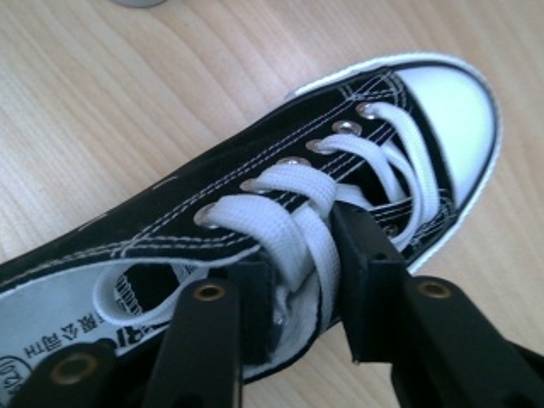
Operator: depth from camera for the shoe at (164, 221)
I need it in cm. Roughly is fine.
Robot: Somewhere near 9 centimeters.
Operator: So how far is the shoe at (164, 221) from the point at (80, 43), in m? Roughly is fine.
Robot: Looks like 0.11 meters.
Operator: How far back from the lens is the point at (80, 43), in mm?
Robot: It's roughly 152 millimeters from the lens.
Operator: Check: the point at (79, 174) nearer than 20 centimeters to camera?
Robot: Yes.
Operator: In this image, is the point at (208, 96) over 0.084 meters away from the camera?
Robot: Yes.
